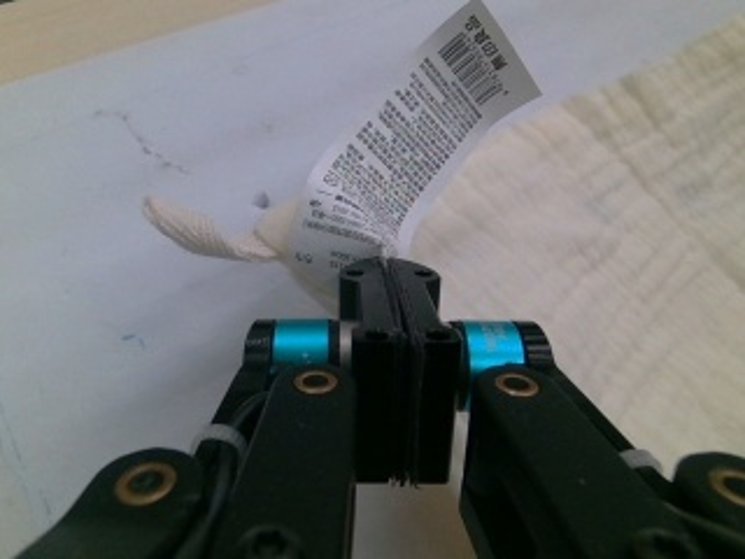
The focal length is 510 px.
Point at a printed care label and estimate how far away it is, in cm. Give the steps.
Location: (380, 173)
Opposite edges: (303, 271), (507, 42)
Apparent size = sqrt((507 - 303)**2 + (271 - 42)**2) = 307 px
Physical size ~ 8.1 cm
Distance = focal length * physical size / apparent size = 510 * 8.1 / 307 = 13.5 cm
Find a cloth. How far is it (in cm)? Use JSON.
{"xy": [625, 227], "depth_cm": 17.2}
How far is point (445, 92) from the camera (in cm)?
13.7
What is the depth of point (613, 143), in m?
0.192
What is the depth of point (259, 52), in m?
0.199
